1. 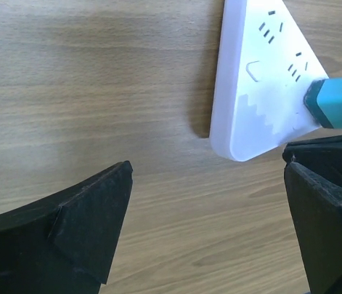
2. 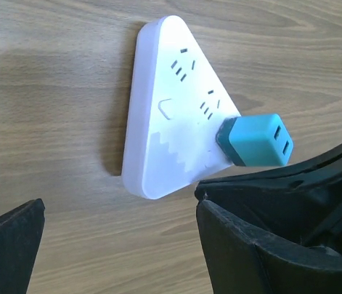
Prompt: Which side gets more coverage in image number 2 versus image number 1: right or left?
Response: right

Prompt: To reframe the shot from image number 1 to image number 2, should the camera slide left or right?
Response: right

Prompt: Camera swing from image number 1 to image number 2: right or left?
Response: right

